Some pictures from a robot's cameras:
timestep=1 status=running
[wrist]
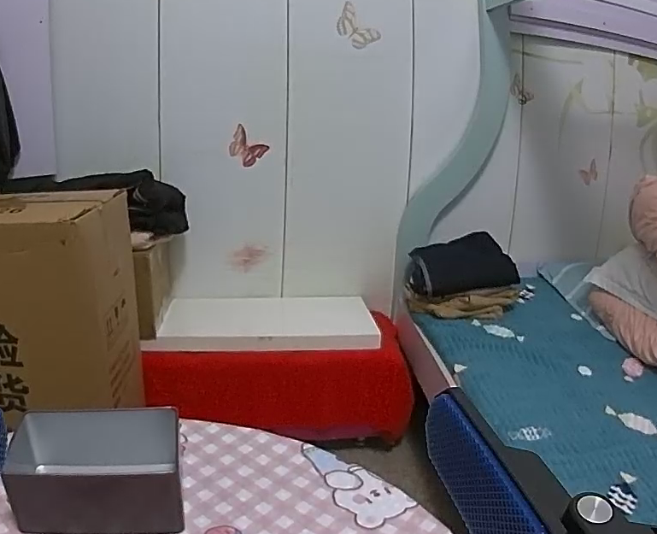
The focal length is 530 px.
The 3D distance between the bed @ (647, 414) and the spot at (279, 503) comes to 102 centimeters.
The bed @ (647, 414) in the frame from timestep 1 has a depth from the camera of 105 centimeters.
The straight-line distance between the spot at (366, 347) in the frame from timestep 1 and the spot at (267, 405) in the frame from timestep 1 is 33 centimeters.
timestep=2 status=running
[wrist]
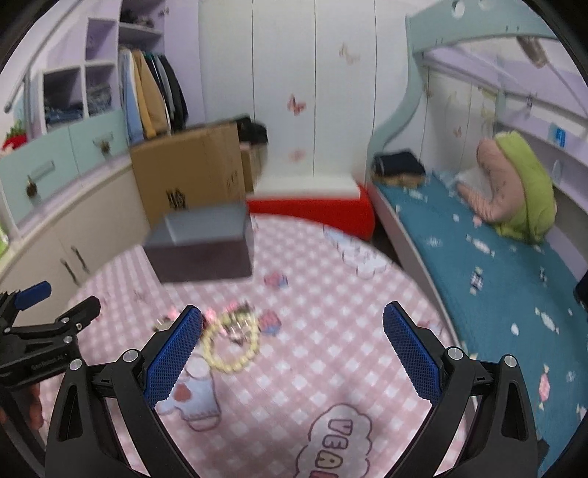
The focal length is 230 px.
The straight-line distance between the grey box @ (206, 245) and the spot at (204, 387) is 16 centimeters.
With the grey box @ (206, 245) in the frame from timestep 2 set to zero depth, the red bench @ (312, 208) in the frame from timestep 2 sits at 106 centimeters.
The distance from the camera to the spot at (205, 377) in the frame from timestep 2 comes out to 19 centimeters.
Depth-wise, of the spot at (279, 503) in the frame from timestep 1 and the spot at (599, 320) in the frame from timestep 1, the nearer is the spot at (279, 503) in the frame from timestep 1.
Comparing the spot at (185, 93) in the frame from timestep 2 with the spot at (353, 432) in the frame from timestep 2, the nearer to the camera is the spot at (353, 432) in the frame from timestep 2.
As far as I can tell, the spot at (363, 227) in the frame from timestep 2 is 139 centimeters from the camera.
